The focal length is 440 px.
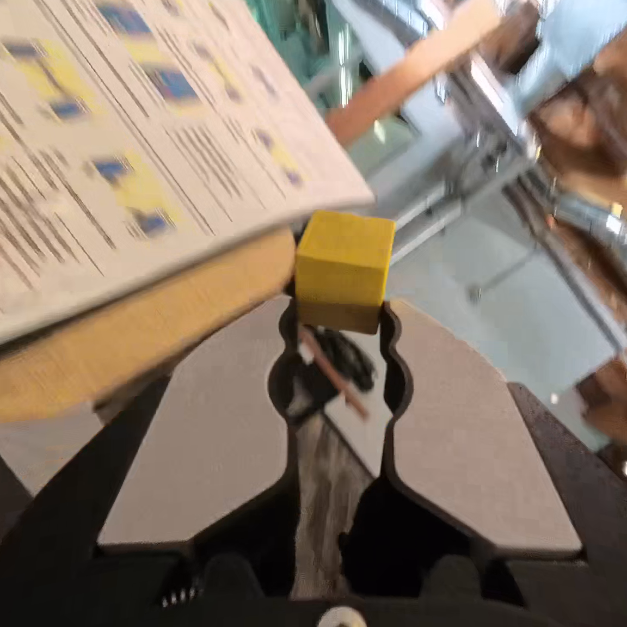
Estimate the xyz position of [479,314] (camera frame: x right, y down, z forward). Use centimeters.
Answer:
(175.9, 3.4, 446.9)

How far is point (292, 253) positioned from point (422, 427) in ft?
0.870

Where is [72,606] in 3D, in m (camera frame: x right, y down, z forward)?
(-0.030, 0.037, 0.056)

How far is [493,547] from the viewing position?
0.195 ft

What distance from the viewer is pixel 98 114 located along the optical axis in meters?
0.297

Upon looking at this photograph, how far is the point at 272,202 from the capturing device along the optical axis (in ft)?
1.133

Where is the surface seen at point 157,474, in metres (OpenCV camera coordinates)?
(-0.025, 0.027, 0.073)

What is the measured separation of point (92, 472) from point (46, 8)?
0.355 metres

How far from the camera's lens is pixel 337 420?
184.17 inches

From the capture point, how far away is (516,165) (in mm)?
2960

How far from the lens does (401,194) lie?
174.54 inches

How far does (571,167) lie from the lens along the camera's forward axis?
3687 mm

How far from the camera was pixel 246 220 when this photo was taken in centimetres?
32.3

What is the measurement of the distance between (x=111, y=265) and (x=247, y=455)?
218 millimetres

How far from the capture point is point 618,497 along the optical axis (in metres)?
0.065
